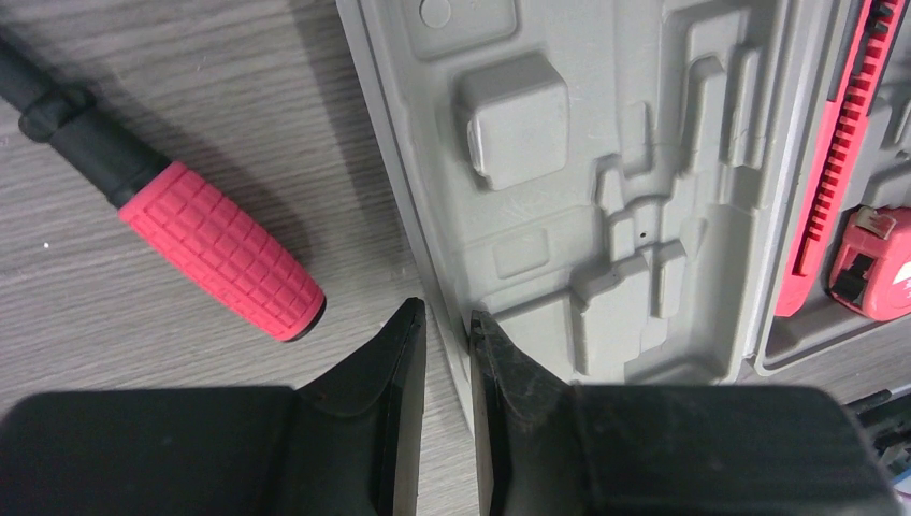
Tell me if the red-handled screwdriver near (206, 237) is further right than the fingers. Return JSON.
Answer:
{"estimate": false}
